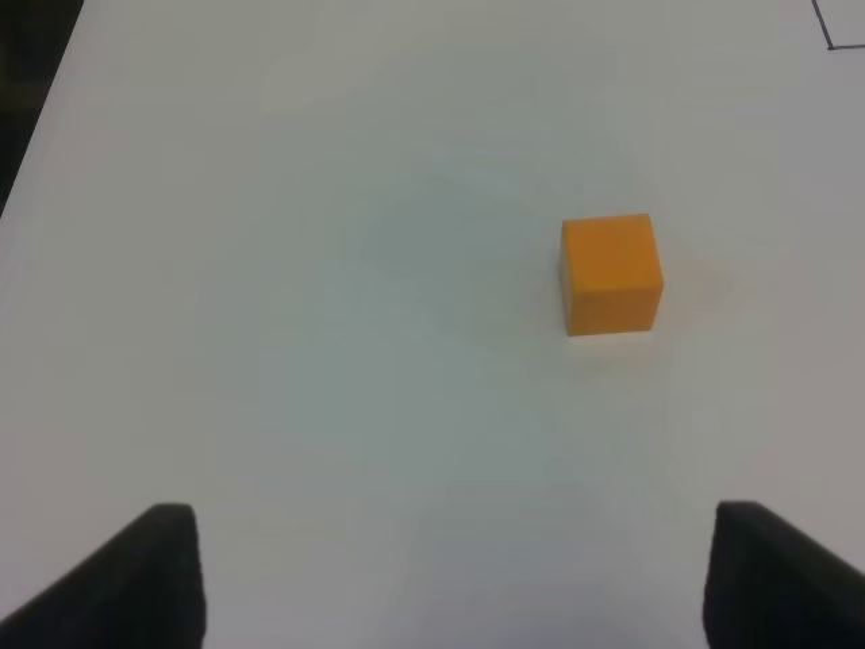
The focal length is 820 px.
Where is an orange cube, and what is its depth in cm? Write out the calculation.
Position in the image: (611, 272)
Endpoints: (606, 216), (616, 333)
Size in pixels = sqrt((616 - 606)^2 + (333 - 216)^2) = 117 px
True size: about 5.5 cm
Depth = focal length * true size / size in pixels = 820 * 5.5 / 117 = 38.5 cm
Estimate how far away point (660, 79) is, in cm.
47.5
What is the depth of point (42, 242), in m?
0.45
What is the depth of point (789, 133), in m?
0.45
